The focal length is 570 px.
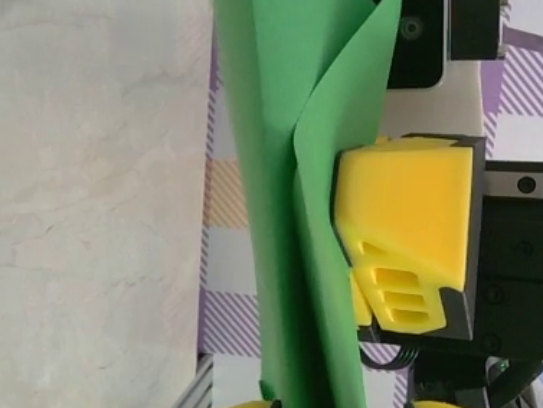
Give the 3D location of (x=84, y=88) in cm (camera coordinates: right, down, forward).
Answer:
(-12.9, -8.0, 41.1)

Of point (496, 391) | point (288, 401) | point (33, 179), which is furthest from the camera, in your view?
point (33, 179)

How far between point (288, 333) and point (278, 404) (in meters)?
0.011

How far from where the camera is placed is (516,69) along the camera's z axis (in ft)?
2.074

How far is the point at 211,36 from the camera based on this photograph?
658 millimetres

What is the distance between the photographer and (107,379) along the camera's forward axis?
490mm

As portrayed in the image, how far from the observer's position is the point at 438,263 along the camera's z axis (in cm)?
11.9

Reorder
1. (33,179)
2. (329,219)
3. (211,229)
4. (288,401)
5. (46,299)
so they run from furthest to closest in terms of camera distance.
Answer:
1. (211,229)
2. (46,299)
3. (33,179)
4. (329,219)
5. (288,401)

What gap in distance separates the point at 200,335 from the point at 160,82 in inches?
14.49

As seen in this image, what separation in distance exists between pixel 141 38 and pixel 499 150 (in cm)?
41.6

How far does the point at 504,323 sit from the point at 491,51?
0.303 feet

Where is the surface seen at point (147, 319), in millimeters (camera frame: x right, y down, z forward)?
(-118, 111, 560)

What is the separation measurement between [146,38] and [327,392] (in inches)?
17.79

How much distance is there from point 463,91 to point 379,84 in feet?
0.242

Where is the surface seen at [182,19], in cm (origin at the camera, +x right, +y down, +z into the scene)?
(-8.6, -18.0, 56.7)

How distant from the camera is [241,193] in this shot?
0.719m

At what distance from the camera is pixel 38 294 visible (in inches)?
15.00

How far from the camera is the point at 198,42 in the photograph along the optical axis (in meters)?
0.618

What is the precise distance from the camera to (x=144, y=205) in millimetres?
527

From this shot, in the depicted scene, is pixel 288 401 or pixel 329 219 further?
pixel 329 219

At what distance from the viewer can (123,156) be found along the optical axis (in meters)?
0.477

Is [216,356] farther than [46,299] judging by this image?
Yes

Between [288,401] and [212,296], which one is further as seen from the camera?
[212,296]
